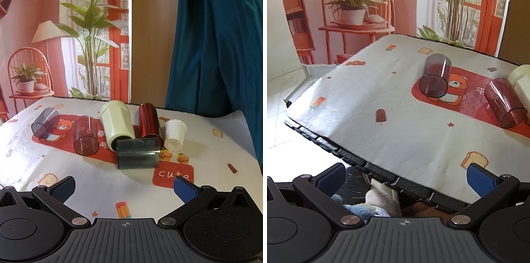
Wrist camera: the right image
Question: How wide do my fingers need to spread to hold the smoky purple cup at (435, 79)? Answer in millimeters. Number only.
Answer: 57

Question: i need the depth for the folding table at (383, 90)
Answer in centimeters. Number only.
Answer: 43.8

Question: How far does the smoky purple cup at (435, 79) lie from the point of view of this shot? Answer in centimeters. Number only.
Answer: 38.5

